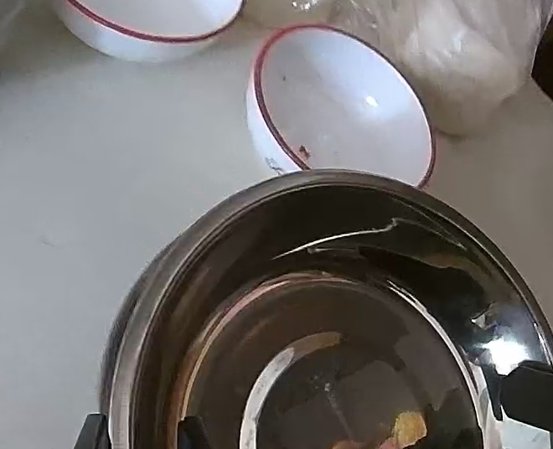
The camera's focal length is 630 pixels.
The depth of the shiny steel bowl @ [334, 384] is 176mm.
The depth of the bench @ [16, 175] is 216mm.
The depth of the spot at [385, 210] is 193mm.
The depth of the spot at [284, 203] is 175mm.
The depth of the spot at [133, 399] is 139mm.
